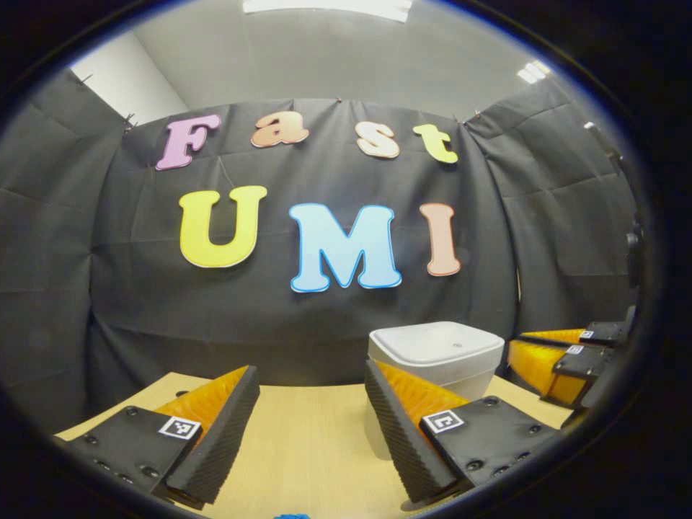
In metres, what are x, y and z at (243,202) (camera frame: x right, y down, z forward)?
(-0.391, -0.260, 0.811)

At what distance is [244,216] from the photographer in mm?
802

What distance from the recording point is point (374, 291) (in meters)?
0.84

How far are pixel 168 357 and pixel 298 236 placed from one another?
0.80 m

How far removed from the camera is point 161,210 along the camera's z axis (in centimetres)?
73.5

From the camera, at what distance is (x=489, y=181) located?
1.12 meters

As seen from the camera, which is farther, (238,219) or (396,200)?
(396,200)

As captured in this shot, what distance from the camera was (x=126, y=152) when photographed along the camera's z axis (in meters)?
0.72

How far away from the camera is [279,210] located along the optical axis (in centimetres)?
84.1

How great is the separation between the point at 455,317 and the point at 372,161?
0.87m

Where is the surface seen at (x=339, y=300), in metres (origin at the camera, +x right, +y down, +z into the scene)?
(-0.019, 0.167, 0.811)

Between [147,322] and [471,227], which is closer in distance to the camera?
[147,322]

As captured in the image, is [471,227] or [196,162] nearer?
[196,162]

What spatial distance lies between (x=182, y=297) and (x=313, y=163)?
826 millimetres

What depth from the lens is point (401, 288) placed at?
2.863ft

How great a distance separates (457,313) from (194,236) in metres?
1.16

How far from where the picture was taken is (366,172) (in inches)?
37.45

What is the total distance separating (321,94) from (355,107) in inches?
19.99

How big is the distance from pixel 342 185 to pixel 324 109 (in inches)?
21.09

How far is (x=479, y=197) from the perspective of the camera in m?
1.08

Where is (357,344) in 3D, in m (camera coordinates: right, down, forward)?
(0.053, 0.351, 0.800)
